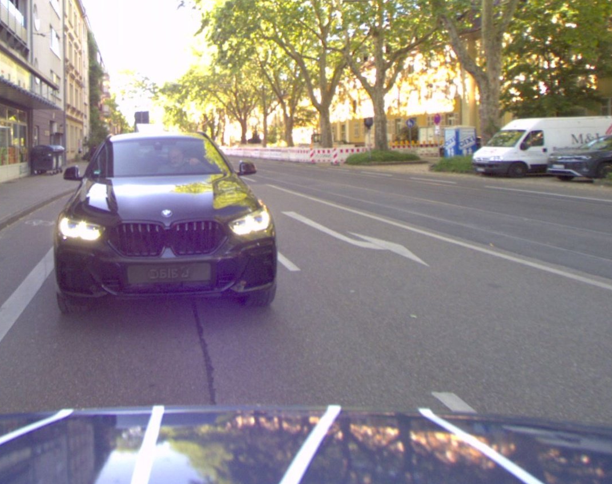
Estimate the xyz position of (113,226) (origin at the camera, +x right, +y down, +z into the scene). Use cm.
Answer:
(-156, -10, 400)

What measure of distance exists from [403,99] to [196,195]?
5482cm

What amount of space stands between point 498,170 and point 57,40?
25.2 metres

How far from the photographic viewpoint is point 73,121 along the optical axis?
36973 millimetres

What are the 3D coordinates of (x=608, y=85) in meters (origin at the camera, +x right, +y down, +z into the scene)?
(17.02, -9.65, 35.91)

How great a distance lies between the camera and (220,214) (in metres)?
4.40

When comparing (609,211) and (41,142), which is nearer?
(609,211)

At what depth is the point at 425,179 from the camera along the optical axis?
75.5ft

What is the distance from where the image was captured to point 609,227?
11.2 meters

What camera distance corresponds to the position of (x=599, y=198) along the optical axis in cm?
1688

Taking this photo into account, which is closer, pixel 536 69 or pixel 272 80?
pixel 536 69

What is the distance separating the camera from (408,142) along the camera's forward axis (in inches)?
1722

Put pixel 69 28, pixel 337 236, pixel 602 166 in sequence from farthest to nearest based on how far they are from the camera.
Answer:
pixel 69 28, pixel 602 166, pixel 337 236

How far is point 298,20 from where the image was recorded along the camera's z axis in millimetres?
34059

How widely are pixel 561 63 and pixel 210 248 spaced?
35.1m

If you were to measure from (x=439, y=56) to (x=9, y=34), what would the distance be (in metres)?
41.1

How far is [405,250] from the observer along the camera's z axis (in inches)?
336

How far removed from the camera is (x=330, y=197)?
15406 millimetres

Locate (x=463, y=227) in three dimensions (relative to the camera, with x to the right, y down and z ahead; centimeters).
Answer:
(259, -35, 1061)

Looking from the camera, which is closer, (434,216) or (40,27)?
(434,216)

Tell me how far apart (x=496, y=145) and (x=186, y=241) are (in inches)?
883

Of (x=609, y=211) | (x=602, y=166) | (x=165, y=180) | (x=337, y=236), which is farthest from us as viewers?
(x=602, y=166)

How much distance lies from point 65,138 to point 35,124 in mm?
11184
